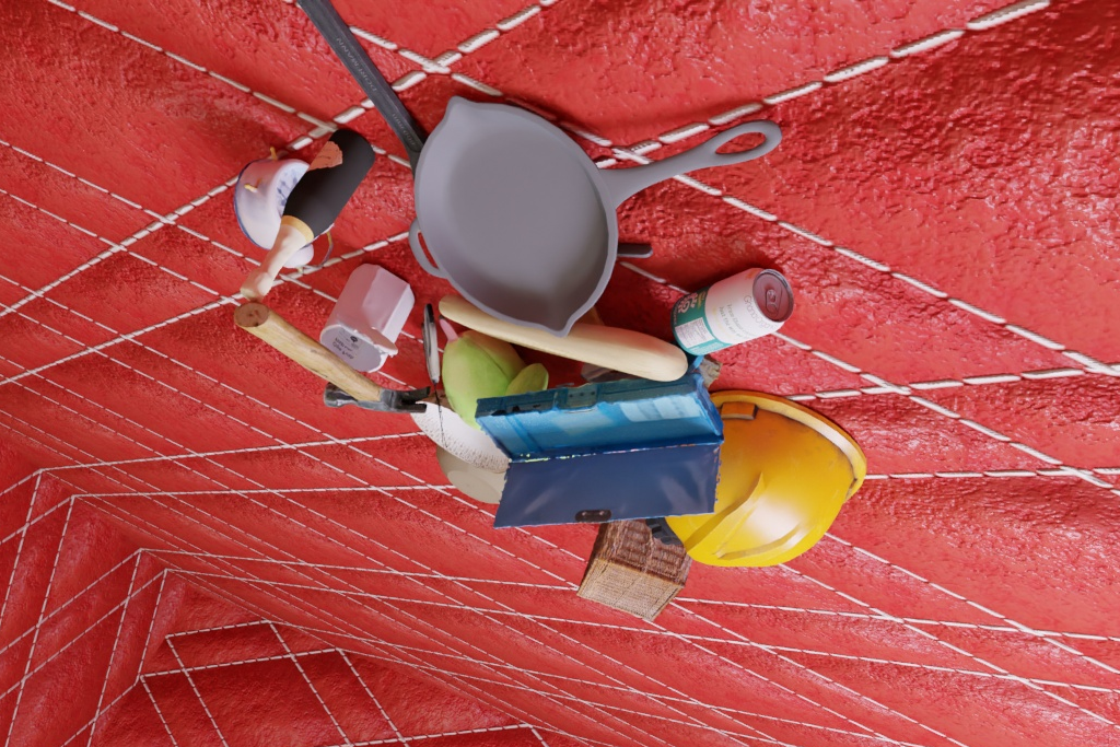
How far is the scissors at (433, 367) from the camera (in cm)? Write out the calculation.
Edge pixels: (427, 304), (438, 429)
Real size parallel to the image plane ≈ 13.8 cm
Size in pixels = sqrt((438 - 427)^2 + (429 - 304)^2) = 125 px
Focal length ≈ 1000 px
Distance = focal length * real size / size in pixels = 1000 * 13.8 / 125 = 110.4 cm
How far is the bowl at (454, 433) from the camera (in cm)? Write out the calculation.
Edge pixels: (420, 413), (504, 471)
Real size parallel to the image plane ≈ 12.6 cm
Size in pixels = sqrt((504 - 420)^2 + (471 - 413)^2) = 102 px
Distance = focal length * real size / size in pixels = 1000 * 12.6 / 102 = 123.5 cm
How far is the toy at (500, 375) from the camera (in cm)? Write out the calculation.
Edge pixels: (440, 318), (546, 388)
Real size parallel to the image plane ≈ 13.9 cm
Size in pixels = sqrt((546 - 440)^2 + (388 - 318)^2) = 127 px
Distance = focal length * real size / size in pixels = 1000 * 13.9 / 127 = 109.4 cm
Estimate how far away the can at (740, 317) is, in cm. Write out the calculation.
Edge pixels: (673, 329), (792, 291)
Real size parallel to the image plane ≈ 10.5 cm
Size in pixels = sqrt((792 - 673)^2 + (329 - 291)^2) = 125 px
Distance = focal length * real size / size in pixels = 1000 * 10.5 / 125 = 84.0 cm
